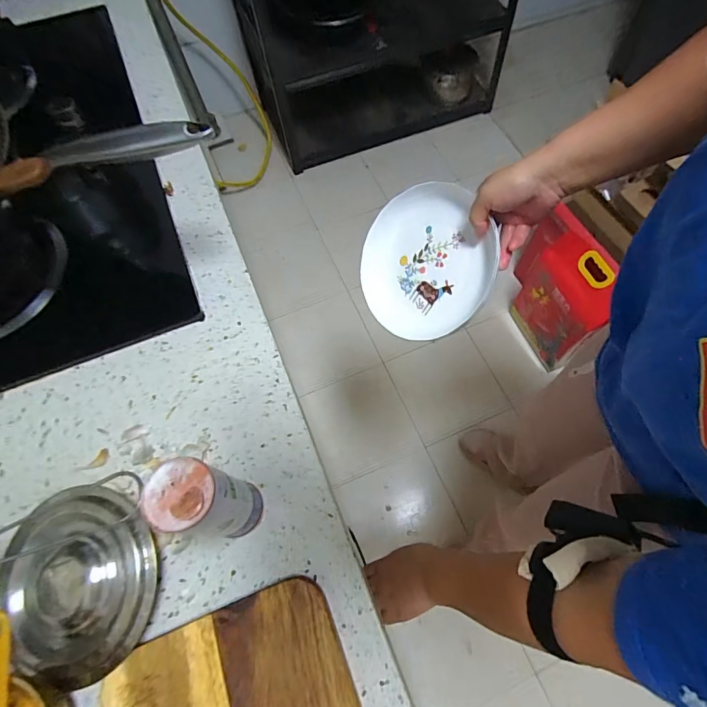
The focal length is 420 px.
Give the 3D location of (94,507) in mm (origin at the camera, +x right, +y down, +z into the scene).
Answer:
(-245, 147, 408)

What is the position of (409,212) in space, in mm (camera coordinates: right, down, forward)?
(71, -176, 520)

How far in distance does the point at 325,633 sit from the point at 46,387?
417mm

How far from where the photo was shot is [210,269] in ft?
1.860

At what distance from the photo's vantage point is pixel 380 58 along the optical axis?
1.479 metres

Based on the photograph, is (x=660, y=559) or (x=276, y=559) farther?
(x=276, y=559)

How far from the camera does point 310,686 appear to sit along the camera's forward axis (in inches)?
13.82

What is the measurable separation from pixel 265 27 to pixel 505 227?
1.441 meters

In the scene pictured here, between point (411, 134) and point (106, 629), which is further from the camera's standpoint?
point (411, 134)

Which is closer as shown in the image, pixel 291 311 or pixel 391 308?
pixel 391 308

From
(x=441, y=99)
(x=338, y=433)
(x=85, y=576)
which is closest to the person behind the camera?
(x=85, y=576)

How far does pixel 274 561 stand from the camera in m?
0.411

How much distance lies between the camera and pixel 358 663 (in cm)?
37.1

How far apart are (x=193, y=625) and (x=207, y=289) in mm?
374

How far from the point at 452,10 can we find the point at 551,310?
1170 mm

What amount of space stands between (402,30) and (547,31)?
3.957ft

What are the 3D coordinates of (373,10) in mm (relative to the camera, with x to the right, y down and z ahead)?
(70, -1144, 1409)

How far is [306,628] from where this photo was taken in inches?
14.58

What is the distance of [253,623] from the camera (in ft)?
1.231

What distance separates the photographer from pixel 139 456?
0.460 metres

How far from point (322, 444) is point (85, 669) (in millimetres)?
844

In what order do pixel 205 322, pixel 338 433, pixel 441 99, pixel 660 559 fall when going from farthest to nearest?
1. pixel 441 99
2. pixel 338 433
3. pixel 205 322
4. pixel 660 559

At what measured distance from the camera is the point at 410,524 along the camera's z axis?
3.721 feet
